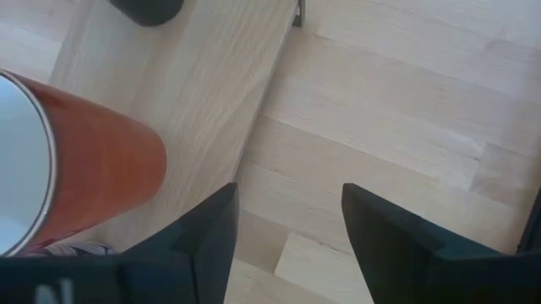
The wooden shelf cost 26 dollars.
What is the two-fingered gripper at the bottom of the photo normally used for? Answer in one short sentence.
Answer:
It is used for grasping and holding objects.
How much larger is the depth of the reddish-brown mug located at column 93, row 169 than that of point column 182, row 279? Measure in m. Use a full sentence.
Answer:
Taking point column 182, row 279 as the reference, the reddish-brown mug located at column 93, row 169 is farther away by 0.098 m.
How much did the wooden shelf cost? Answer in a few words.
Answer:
26 dollars
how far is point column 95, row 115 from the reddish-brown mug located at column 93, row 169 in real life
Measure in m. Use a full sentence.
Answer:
A string stretched from the reddish-brown mug located at column 93, row 169 to point column 95, row 115 would measure 0.037 m.
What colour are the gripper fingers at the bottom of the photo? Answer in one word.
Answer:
Black
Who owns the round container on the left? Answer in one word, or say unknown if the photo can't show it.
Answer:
Unknown
